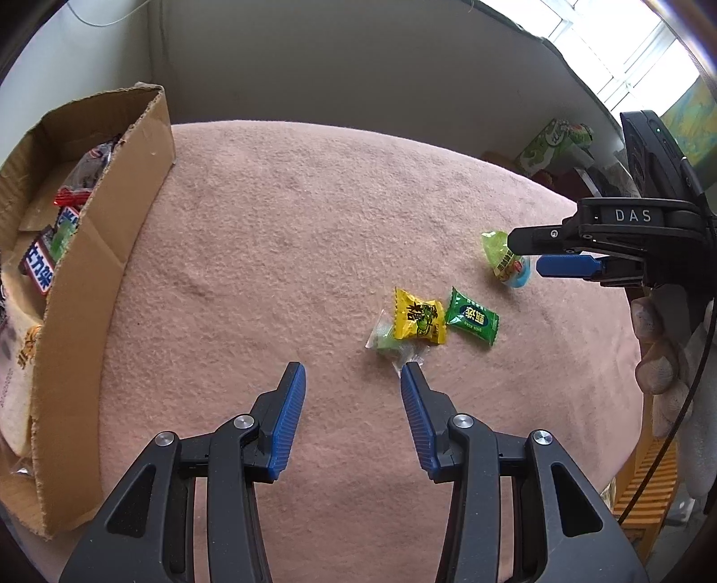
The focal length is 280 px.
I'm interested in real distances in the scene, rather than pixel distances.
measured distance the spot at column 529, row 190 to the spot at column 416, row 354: 10.5 inches
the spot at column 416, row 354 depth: 6.0 inches
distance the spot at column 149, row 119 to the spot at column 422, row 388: 7.6 inches
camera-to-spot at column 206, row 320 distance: 5.1 inches
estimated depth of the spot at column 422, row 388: 3.7 inches
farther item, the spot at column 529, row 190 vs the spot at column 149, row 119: the spot at column 529, row 190
